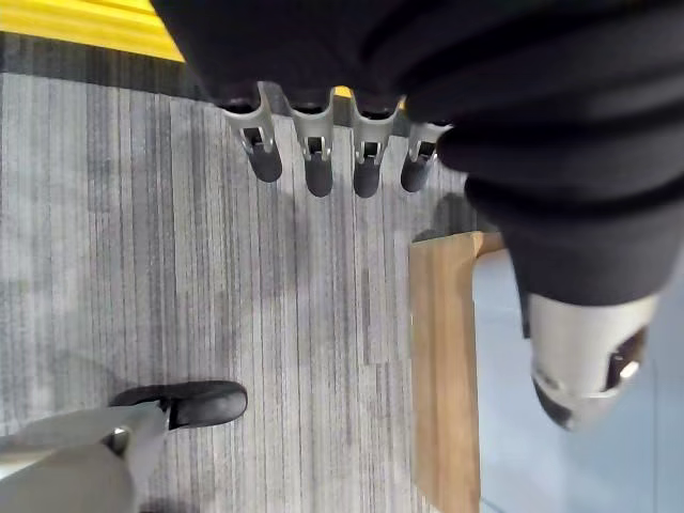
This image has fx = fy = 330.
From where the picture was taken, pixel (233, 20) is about 6 centimeters away.
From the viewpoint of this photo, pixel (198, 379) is 54 centimeters away.
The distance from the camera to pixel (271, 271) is 59 centimeters.
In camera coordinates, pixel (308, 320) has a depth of 61 centimeters.
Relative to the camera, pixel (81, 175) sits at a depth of 51 centimeters.
